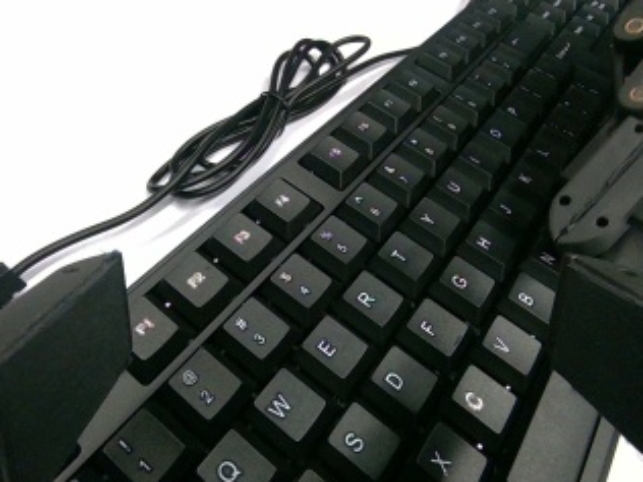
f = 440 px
Guess how far the spot at <273, 57> is from the lens.
1. 4.7 inches
2. 8.8 inches
3. 2.6 inches
2.
is the spot at <593, 253> behind the spot at <121, 151> depth-wise
1. Yes
2. No
2.
Depth of the spot at <493, 121> from the viewer?
1. 12.0 inches
2. 19.9 inches
3. 7.2 inches
3.
the spot at <566, 39> further than 4 inches from cam
1. No
2. Yes
2.
how far is the spot at <304, 165> from the spot at <477, 177> in real life
1. 2.5 inches
2. 11.0 inches
3. 1.2 inches
4. 5.2 inches
1.
So how far away from us is the spot at <304, 165> in this picture?
1. 11.6 inches
2. 21.5 inches
3. 6.3 inches
4. 3.4 inches
3.
Estimate the distance between the camera and the spot at <477, 177>.
1. 6.4 inches
2. 3.4 inches
1.
How much is the distance from the spot at <121, 151> to the spot at <593, 253>?
1. 4.3 inches
2. 6.7 inches
2.
